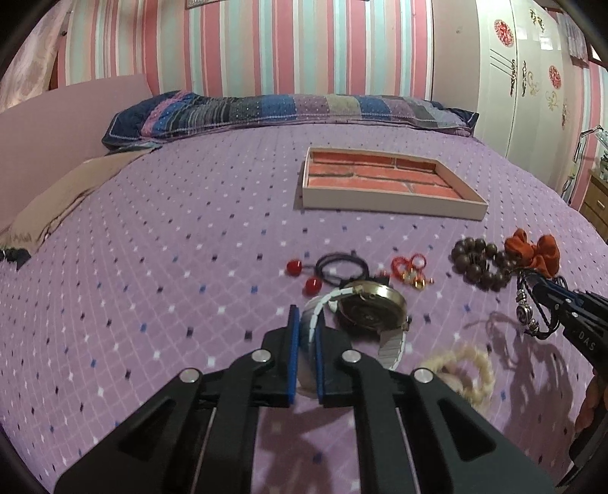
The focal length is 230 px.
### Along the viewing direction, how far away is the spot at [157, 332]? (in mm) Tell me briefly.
I'd say 174 millimetres.

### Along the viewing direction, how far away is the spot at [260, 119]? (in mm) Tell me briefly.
I'd say 971 millimetres.

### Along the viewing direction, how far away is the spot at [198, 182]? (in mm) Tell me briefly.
I'd say 462 millimetres.

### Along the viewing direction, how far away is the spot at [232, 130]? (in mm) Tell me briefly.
I'd say 954 millimetres.

